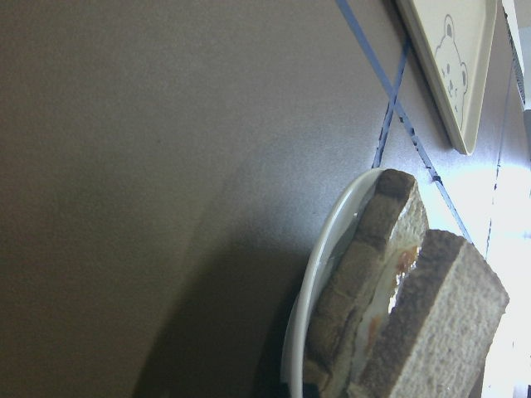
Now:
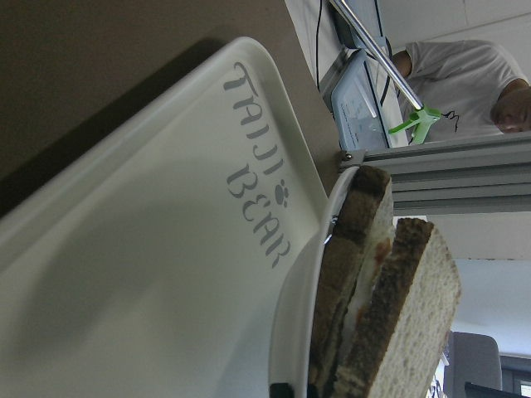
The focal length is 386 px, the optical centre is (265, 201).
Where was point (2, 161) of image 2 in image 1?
out of view
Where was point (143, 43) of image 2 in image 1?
out of view
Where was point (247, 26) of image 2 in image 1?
out of view
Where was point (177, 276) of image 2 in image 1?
out of view
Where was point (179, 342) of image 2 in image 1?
out of view
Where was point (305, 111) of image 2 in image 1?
out of view
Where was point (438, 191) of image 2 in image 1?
out of view
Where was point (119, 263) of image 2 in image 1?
out of view
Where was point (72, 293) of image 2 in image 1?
out of view
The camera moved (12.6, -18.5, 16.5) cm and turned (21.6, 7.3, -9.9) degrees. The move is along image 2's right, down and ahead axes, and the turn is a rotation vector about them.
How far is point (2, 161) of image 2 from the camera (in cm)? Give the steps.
Match in image 1: out of view, so can't triangulate
Estimated depth ≈ 12.5 cm
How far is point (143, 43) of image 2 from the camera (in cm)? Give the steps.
Match in image 1: out of view, so can't triangulate
Estimated depth ≈ 18.0 cm
